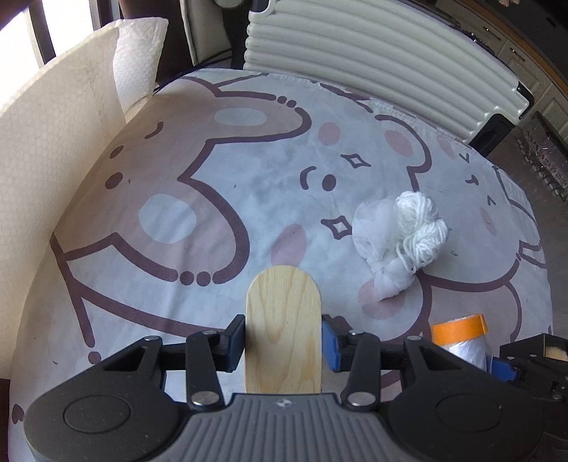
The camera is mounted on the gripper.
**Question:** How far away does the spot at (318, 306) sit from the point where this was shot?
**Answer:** 14.3 cm

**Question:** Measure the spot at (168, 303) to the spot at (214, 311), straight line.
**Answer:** 4.0 cm

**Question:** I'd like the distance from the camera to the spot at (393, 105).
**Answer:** 34.0 cm

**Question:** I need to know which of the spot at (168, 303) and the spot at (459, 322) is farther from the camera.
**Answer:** the spot at (168, 303)

